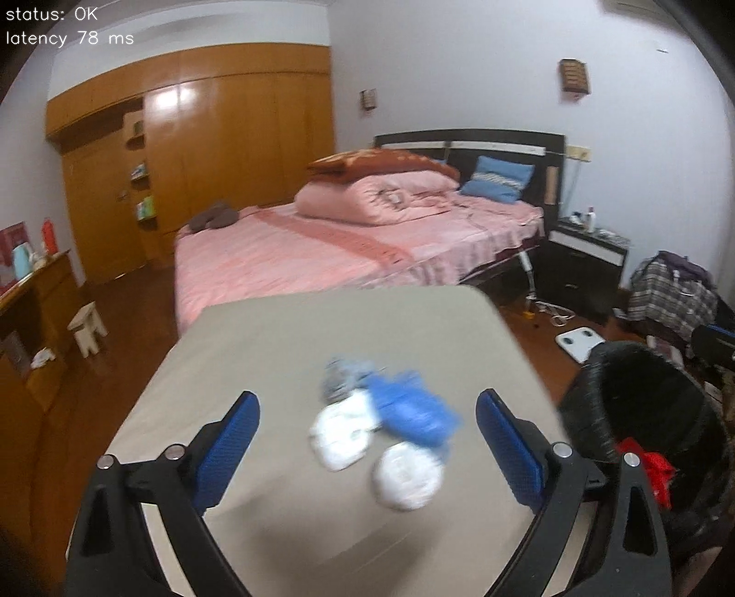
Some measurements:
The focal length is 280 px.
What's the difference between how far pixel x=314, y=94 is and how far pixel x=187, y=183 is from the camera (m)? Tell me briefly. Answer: By about 0.3 m.
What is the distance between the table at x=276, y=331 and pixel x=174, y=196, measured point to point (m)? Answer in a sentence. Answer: I'd say 2.9 m.
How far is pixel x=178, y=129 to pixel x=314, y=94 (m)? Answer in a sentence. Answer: It comes to 1.7 m.
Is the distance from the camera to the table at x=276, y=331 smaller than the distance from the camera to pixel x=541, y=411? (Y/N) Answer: N.
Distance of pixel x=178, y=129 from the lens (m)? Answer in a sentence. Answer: I'd estimate 2.0 m.
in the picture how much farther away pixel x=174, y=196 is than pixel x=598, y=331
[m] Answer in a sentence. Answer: The gap is 1.1 m.
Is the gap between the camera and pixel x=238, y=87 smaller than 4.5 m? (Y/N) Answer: Y.
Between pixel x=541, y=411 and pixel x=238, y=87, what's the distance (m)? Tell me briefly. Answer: About 3.6 m apart.
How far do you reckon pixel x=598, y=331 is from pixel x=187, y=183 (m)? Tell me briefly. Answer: About 3.7 m.
